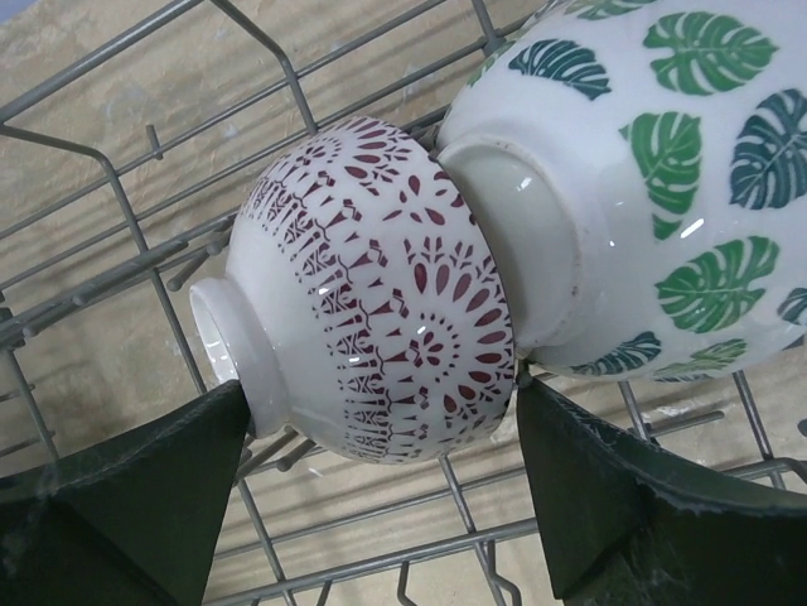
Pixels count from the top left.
Prompt: Which way, left or right, is the wrong direction to pan the camera to centre the green-leaf white bowl at (656, 177)?
1: left 2: right
Response: 1

Prompt: Which side of the image, left or right, is nearer to the green-leaf white bowl at (656, 177)?
1: left 2: right
Response: 2

